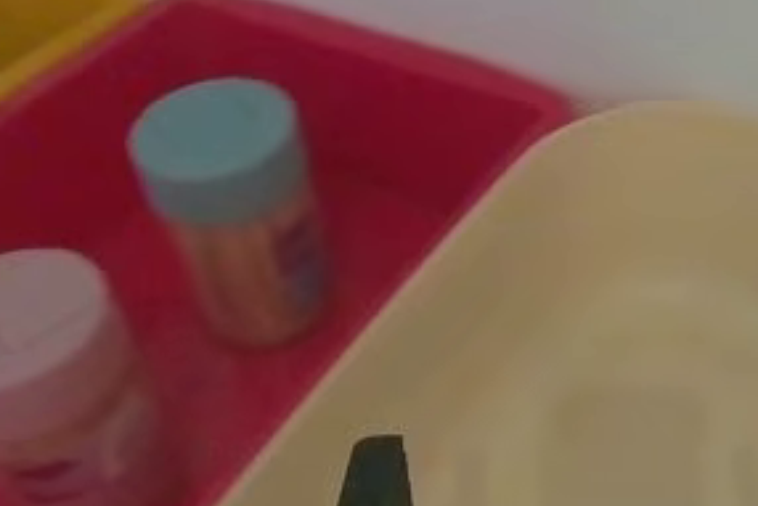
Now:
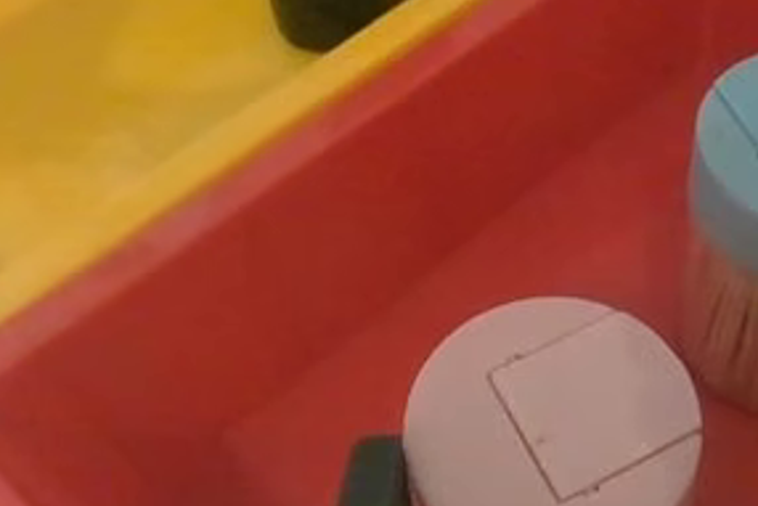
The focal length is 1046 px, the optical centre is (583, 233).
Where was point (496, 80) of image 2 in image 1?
[24, 153]
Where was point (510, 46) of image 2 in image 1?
[28, 127]
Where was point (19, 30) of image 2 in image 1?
out of view
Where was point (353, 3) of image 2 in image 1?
out of view
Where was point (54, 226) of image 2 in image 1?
out of view
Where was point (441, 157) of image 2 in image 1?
out of view
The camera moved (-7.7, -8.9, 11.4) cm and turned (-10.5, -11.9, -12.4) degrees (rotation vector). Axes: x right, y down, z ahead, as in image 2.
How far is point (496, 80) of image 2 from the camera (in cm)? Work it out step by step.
In image 1: (24, 153)
Lens distortion: small
With the camera's turn undone = (24, 153) rotated by (10.5, 11.9, 12.4) degrees = (310, -121)
Shift in y = -121 - 80 = -201 px
Pixels from centre = -121 - 233 = -354 px
Depth = (focal length * move down - pixels from centre * move ahead) / shift = (1046 * (-8.9) - (-354) * 11.4) / (-201) = (-9309.4 - (-4035.6)) / (-201) = -5273.8 / (-201) = 26.2 cm
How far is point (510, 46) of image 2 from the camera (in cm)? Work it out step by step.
In image 1: (28, 127)
Lens distortion: small
With the camera's turn undone = (28, 127) rotated by (10.5, 11.9, 12.4) degrees = (317, -147)
Shift in x = 317 - 510 = -193 px
Pixels from centre = 317 - 583 = -266 px
Depth = (focal length * move right - pixels from centre * move ahead) / shift = (1046 * (-7.7) - (-266) * 11.4) / (-193) = (-8054.2 - (-3032.4)) / (-193) = -5021.8 / (-193) = 26.0 cm
